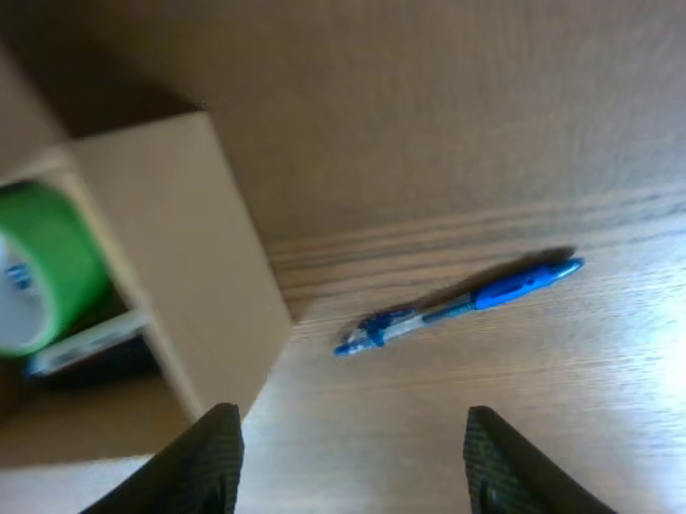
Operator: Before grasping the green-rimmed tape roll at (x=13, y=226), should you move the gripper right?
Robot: no
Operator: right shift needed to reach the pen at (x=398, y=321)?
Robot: yes
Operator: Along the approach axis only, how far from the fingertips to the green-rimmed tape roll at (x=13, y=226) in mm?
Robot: around 147 mm
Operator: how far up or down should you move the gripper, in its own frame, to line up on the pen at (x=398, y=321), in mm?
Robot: 72 mm down
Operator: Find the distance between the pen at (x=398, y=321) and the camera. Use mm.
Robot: around 262 mm
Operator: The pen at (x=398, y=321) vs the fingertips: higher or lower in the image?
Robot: higher
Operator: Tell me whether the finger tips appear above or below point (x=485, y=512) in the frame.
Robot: above
